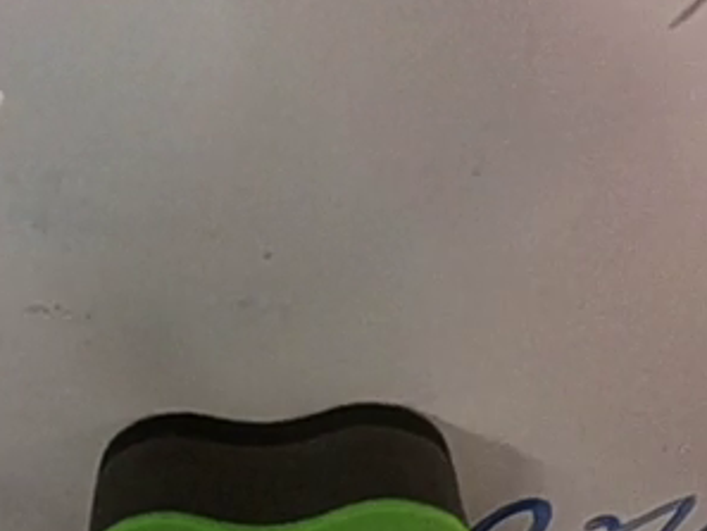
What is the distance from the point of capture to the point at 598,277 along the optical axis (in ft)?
0.256

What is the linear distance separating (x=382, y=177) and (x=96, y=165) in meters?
0.024

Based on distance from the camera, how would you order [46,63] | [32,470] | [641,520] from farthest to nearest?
[641,520] > [32,470] > [46,63]

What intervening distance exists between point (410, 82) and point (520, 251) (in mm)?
21

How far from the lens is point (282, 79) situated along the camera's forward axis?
6.2cm

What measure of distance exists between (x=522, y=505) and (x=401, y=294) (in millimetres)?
40

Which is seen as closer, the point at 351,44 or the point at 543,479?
the point at 351,44

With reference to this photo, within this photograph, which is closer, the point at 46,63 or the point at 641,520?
the point at 46,63

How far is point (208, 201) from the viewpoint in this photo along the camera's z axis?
0.223ft

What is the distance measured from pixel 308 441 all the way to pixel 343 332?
0.012 m

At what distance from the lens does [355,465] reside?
0.246 ft

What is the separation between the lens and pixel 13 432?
8.1 centimetres

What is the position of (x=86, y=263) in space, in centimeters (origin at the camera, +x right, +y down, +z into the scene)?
(-2.4, 0.0, 7.0)

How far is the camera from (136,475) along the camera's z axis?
0.075 m

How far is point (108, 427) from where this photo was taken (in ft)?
0.268

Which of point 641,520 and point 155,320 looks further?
point 641,520

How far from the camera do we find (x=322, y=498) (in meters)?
0.071

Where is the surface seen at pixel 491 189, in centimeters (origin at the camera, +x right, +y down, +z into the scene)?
(1.2, -0.7, 7.1)

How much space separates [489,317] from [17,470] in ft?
0.179

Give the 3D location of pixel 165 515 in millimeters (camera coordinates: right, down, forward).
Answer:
(-16, 22, 69)

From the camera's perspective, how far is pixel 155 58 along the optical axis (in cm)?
6.0

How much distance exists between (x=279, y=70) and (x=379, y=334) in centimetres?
2.9

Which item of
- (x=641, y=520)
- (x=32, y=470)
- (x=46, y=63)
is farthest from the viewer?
(x=641, y=520)
